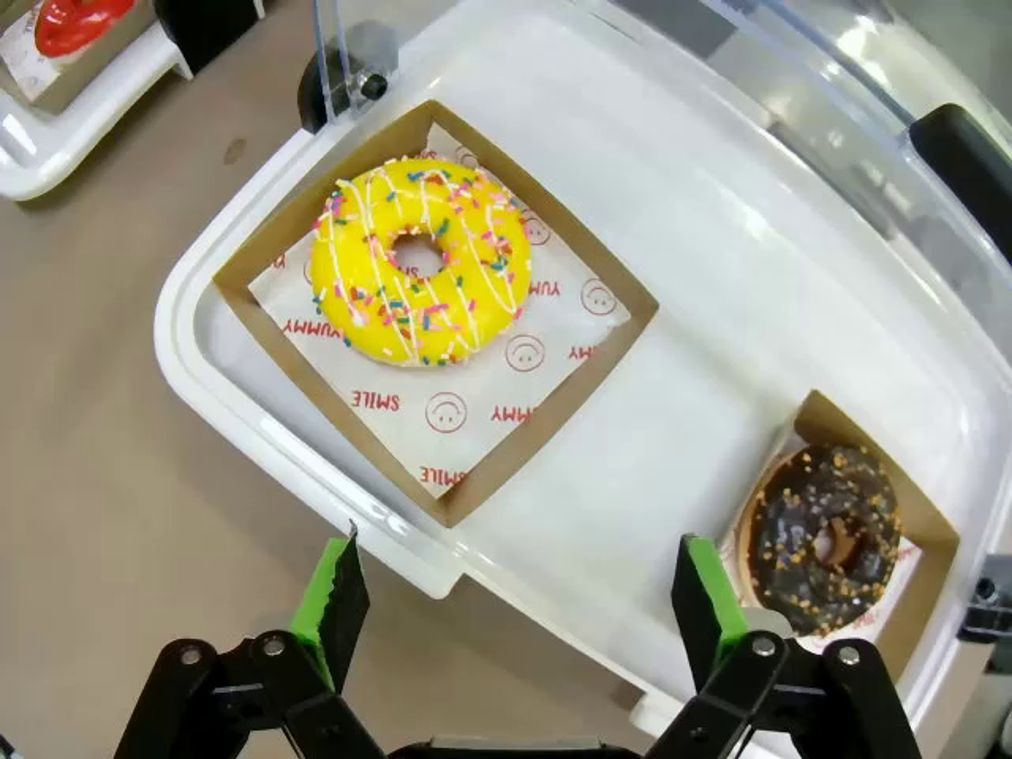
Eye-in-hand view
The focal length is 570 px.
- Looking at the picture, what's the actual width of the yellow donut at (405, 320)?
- Around 8.9cm, I'd say.
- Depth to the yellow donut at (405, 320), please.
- I'd say 21.6cm.
